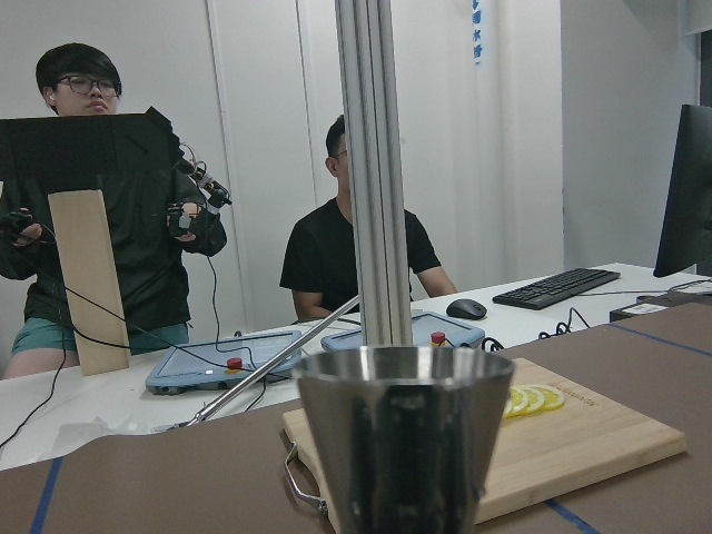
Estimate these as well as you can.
depth at point (x=175, y=316): 1.53 m
shallower of point (x=368, y=33) and point (x=247, y=110): point (x=368, y=33)
point (x=368, y=33) to point (x=292, y=326) straight line: 0.87 m
farther object (point (x=77, y=299) | point (x=293, y=171)): point (x=293, y=171)
point (x=553, y=30) range from camera: 2.32 m
point (x=292, y=326) depth estimate: 1.35 m
